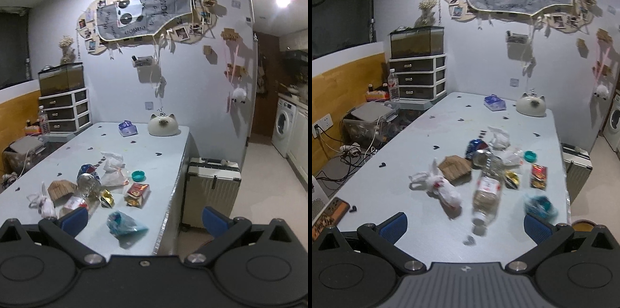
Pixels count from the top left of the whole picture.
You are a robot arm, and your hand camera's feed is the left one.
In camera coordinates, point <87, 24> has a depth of 95.1 centimetres.
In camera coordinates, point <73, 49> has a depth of 107.3 centimetres.
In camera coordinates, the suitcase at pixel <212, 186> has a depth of 103.2 centimetres.
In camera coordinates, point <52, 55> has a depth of 111.8 centimetres.
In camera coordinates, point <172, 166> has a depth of 71.9 centimetres.
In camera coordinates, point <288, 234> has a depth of 6.1 centimetres.
